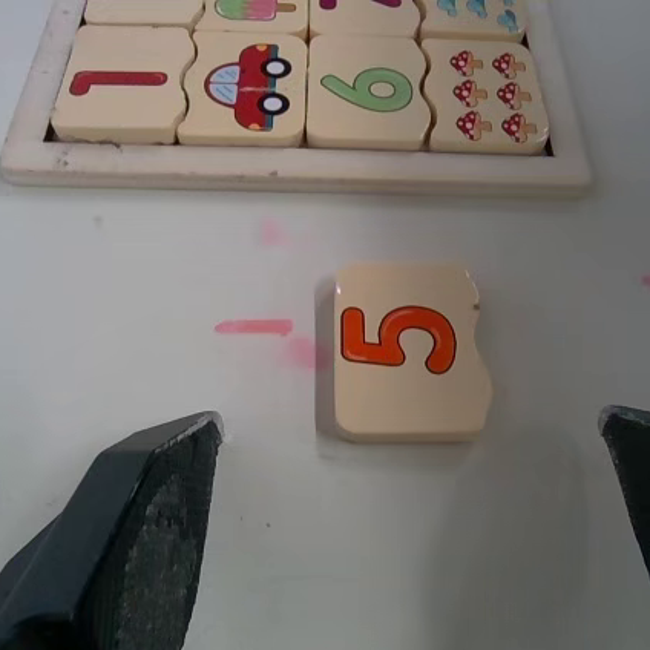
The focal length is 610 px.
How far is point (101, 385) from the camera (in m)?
0.107
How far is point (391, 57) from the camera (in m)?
0.147
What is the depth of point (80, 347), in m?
0.110
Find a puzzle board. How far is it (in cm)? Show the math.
Position in the image: (495, 134)
Endpoints: (20, 98), (571, 98)
Size in pixels = 571 - 20 = 551 px
Actual size ≈ 13.0 cm
Depth = focal length · actual size / size in pixels = 610 · 13.0 / 551 = 14.4 cm
